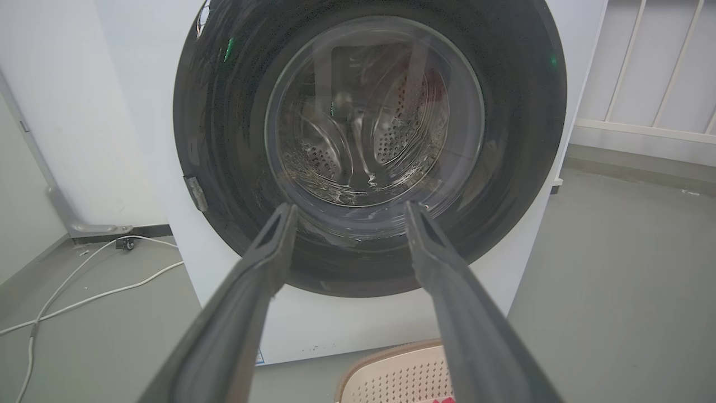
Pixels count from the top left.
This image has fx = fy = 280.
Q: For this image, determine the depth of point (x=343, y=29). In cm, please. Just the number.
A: 31.4
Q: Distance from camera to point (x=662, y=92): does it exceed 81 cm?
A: Yes.
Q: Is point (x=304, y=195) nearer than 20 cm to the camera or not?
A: No.
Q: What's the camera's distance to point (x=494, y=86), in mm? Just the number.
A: 340
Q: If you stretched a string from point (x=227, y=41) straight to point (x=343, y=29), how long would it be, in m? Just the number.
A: 0.126
